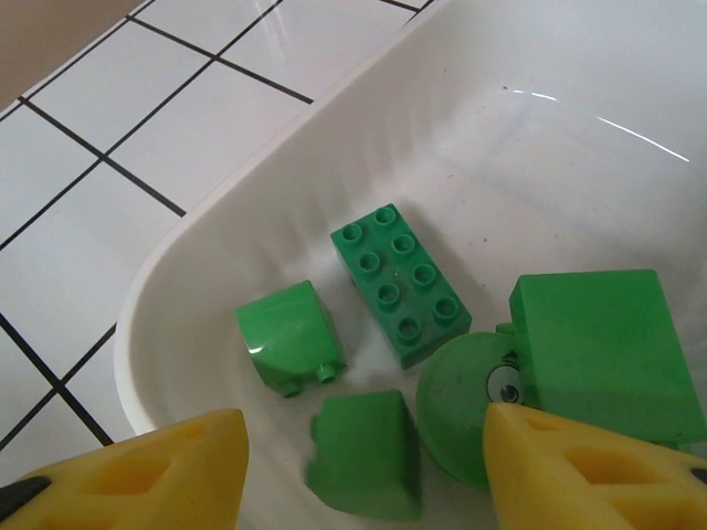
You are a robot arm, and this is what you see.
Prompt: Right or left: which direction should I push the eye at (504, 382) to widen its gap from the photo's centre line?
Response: right

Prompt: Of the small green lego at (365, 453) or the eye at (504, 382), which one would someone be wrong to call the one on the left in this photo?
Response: the eye

